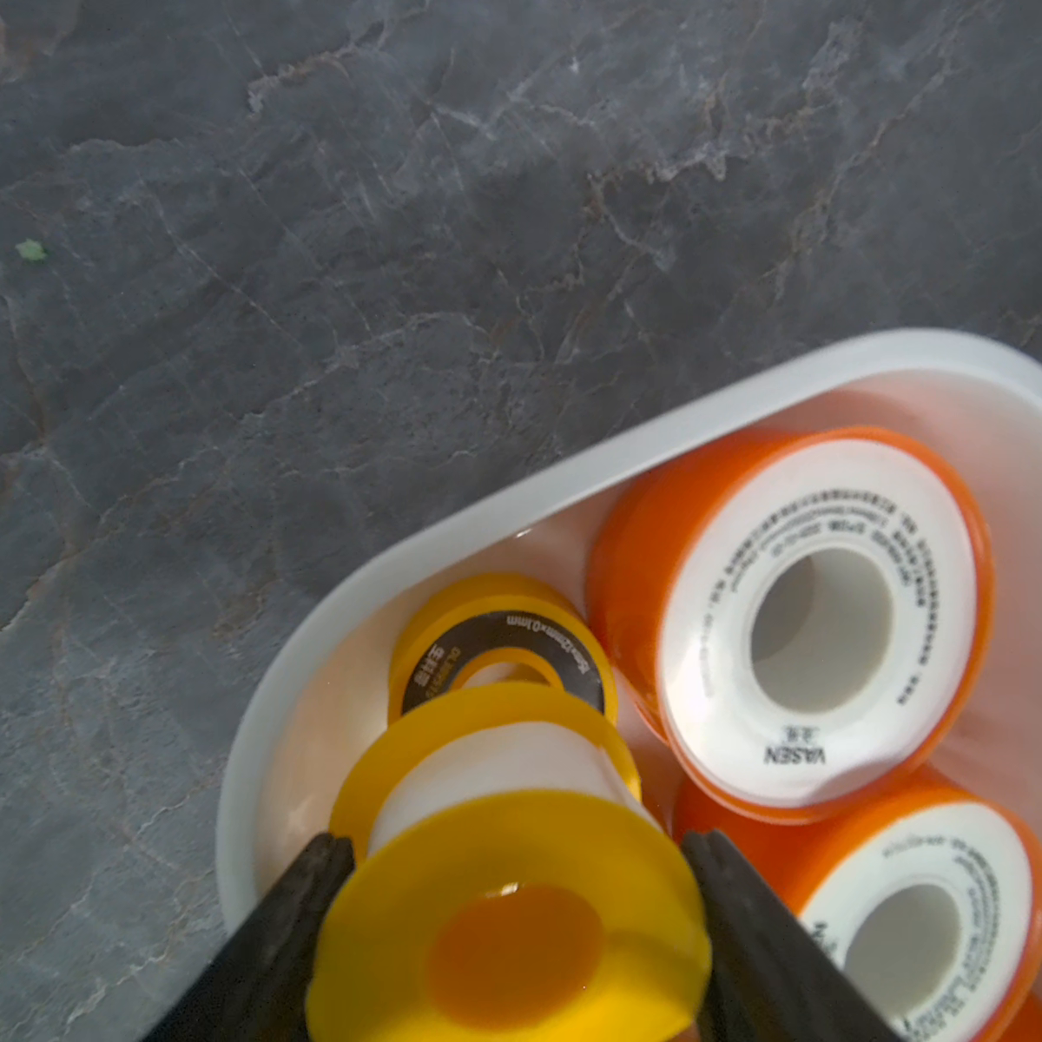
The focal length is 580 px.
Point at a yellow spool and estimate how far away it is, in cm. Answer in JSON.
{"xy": [511, 924], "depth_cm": 7.8}
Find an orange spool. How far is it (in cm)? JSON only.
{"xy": [794, 566], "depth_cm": 11.4}
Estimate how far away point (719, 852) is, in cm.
8.4
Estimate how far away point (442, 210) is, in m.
0.139
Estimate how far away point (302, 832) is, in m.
0.099
